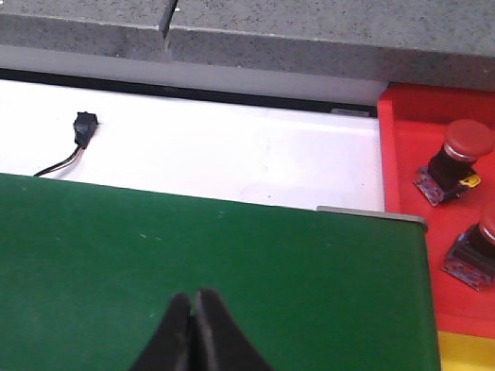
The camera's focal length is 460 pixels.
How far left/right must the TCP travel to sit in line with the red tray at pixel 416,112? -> 22.0 cm to the right, more or less.
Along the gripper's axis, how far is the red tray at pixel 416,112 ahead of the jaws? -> Roughly 37.4 cm.
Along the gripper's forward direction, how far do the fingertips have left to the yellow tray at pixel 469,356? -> Around 18.3 cm forward.
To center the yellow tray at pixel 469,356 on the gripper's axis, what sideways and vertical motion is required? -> It's 19.8 cm to the right and 15.4 cm down.
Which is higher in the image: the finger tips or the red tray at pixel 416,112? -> The red tray at pixel 416,112 is higher in the image.
